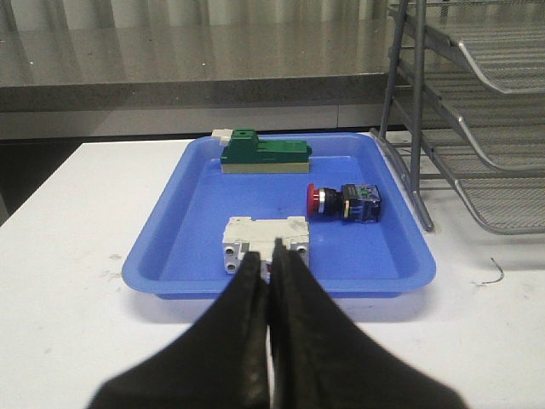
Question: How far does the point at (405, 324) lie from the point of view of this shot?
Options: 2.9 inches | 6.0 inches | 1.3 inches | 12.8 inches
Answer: 12.8 inches

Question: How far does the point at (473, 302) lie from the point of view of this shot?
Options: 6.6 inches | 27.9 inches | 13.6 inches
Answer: 13.6 inches

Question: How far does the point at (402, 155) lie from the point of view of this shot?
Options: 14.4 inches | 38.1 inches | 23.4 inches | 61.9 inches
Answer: 23.4 inches

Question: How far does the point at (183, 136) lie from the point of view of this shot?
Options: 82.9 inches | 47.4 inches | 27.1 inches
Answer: 27.1 inches

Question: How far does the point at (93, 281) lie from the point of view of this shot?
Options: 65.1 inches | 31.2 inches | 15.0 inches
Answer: 15.0 inches

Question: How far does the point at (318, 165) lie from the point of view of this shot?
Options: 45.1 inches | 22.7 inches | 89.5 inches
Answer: 22.7 inches

